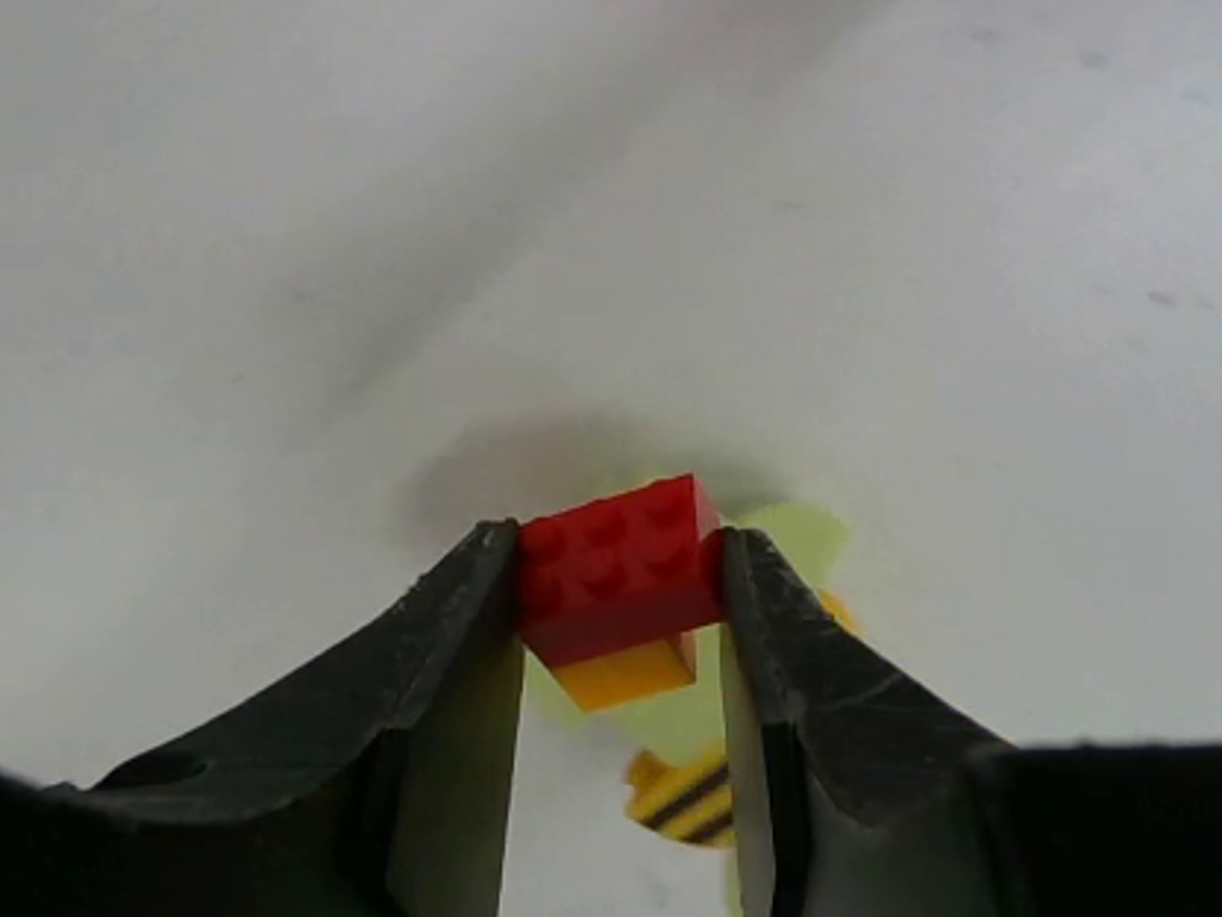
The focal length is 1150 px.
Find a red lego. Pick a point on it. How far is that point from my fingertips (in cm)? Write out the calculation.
Where the fingertips would meet: pixel (618, 550), depth ≈ 14.9 cm
Red lego: pixel (618, 568), depth ≈ 13.6 cm
Ahead = object depth − fingertip depth = 13.6 − 14.9 = -1.3 cm
Right of the fingertips ≈ 0.1 cm
Down from the fingertips ≈ 0.1 cm
Distance = √(ahead² + right² + down²) = √((-1.3)² + 0.1² + 0.1²) = 1.3 cm
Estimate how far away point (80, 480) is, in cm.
23.4
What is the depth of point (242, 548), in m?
0.241
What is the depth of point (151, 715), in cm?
26.1
